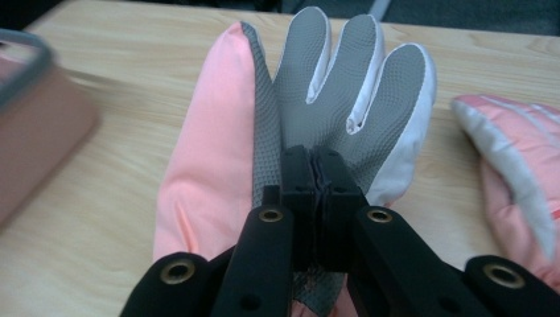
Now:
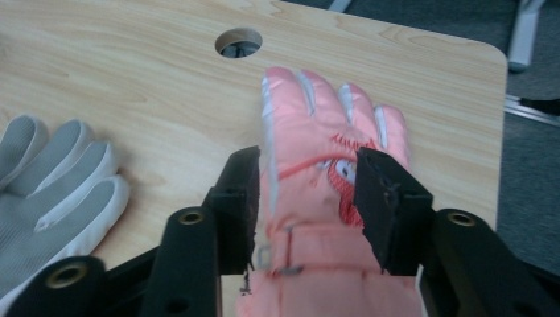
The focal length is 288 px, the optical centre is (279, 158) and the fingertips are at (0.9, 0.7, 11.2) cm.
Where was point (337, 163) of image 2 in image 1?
out of view
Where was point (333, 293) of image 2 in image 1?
out of view
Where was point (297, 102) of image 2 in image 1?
[536, 132]
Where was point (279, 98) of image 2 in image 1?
[512, 129]
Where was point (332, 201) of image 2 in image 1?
out of view
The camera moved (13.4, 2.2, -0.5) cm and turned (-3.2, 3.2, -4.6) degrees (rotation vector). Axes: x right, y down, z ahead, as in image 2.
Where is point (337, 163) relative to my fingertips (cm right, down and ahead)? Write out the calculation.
Same point in image 1: out of view, so can't triangulate
Depth ≈ 15.3 cm
Right of the camera = (x − centre x) × depth / focal length = (337 − 279) × 15.3 / 288 = 3.1 cm
Down from the camera = (y − centre y) × depth / focal length = (163 − 158) × 15.3 / 288 = 0.3 cm
From the fingertips = (right, down, depth) − fingertips = (3.1, 0.3, 15.3) − (0.9, 0.7, 11.2) = (2.2, -0.4, 4.1) cm
Between the fingers? no
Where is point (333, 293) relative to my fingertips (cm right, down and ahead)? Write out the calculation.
Same point in image 1: out of view, so can't triangulate
Depth ≈ 9.8 cm
Right of the camera = (x − centre x) × depth / focal length = (333 − 279) × 9.8 / 288 = 1.8 cm
Down from the camera = (y − centre y) × depth / focal length = (293 − 158) × 9.8 / 288 = 4.6 cm
From the fingertips = (right, down, depth) − fingertips = (1.8, 4.6, 9.8) − (0.9, 0.7, 11.2) = (0.9, 3.9, -1.4) cm
Between the fingers? no
